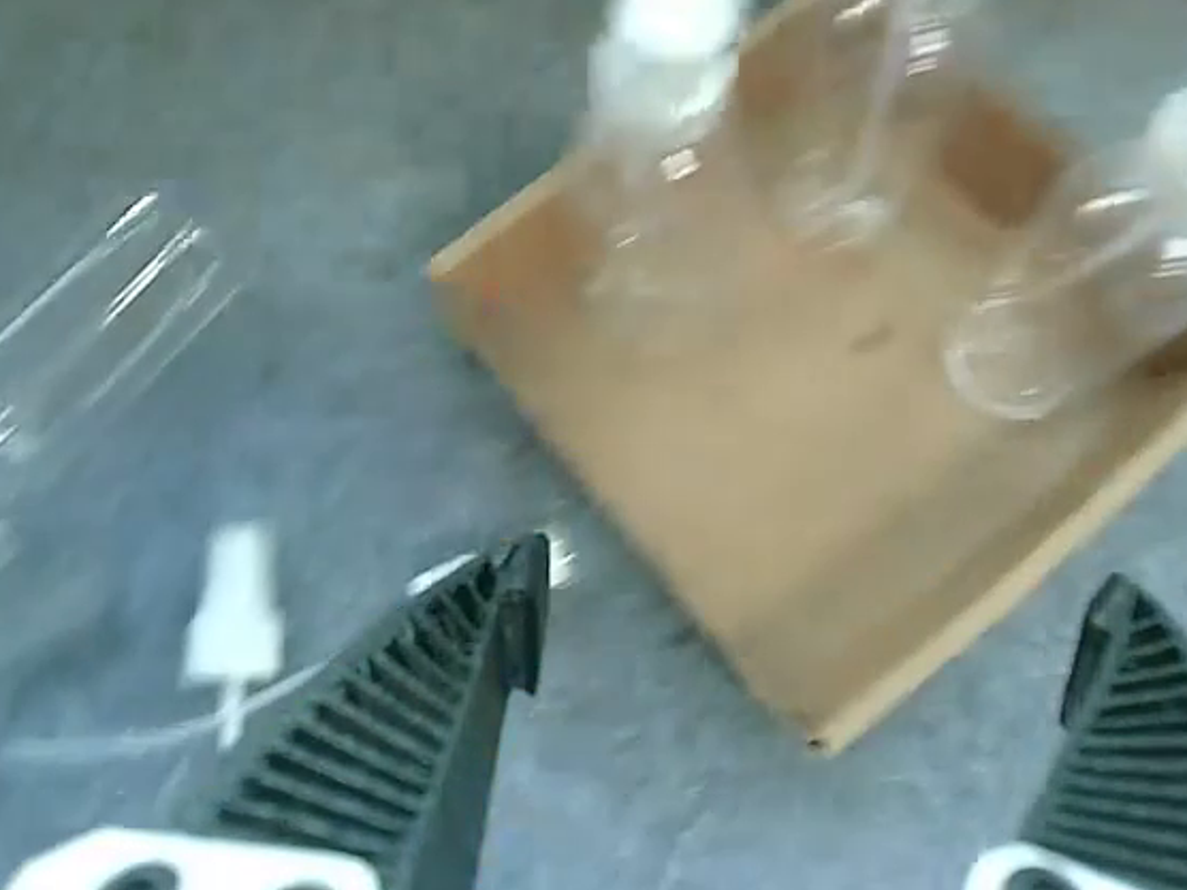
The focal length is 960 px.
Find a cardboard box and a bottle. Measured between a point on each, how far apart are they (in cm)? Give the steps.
Cardboard box: at (837, 517), depth ≈ 27.2 cm
Bottle: at (1059, 314), depth ≈ 28.9 cm
Gap across the image ≈ 9.1 cm
Depth gap = 28.9 − 27.2 = 1.7 cm
Total distance = √(gap across the image² + depth gap²) = √(9.1² + 1.7²) = 9.3 cm
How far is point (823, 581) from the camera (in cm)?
26.7
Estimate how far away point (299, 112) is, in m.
0.324
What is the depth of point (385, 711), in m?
0.097
